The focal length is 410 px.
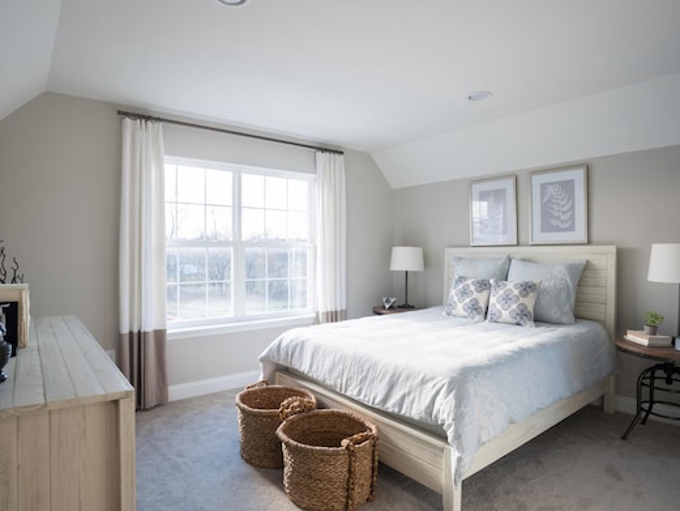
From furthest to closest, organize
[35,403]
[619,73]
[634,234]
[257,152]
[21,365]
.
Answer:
[257,152] > [634,234] > [619,73] > [21,365] > [35,403]

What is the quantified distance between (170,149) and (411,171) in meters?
2.69

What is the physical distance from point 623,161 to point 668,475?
2.29 meters

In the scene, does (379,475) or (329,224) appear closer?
(379,475)

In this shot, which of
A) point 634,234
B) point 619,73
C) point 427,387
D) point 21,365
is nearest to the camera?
point 21,365

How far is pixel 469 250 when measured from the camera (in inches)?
174

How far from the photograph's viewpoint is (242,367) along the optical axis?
12.9 ft

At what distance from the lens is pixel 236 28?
214 centimetres

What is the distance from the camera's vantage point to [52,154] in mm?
2960

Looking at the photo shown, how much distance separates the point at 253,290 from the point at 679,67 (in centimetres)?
367

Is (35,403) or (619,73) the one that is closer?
(35,403)

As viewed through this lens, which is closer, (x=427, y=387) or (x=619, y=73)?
(x=427, y=387)

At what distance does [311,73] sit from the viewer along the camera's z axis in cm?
273

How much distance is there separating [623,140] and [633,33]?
52.6 inches

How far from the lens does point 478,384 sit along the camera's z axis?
2066 mm

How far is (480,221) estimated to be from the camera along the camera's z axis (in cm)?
437

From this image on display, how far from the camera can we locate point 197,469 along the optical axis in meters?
2.39

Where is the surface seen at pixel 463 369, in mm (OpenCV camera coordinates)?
(619, 571, 2104)

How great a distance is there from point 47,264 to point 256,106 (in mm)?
1999

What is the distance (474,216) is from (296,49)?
2.75 metres

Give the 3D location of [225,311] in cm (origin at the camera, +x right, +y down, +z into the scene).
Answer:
(-112, 54, 394)

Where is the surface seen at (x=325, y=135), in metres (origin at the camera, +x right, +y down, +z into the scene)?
(-0.15, -1.23, 4.23)

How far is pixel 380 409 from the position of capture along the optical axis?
91.3 inches
